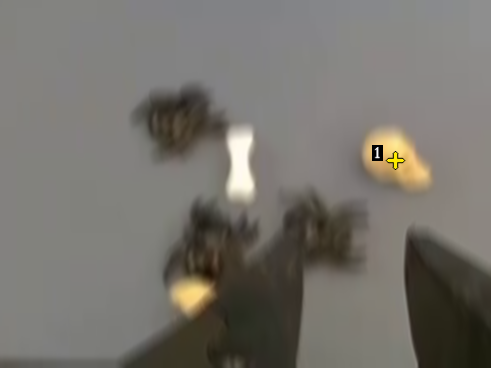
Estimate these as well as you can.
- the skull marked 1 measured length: 0.03 m
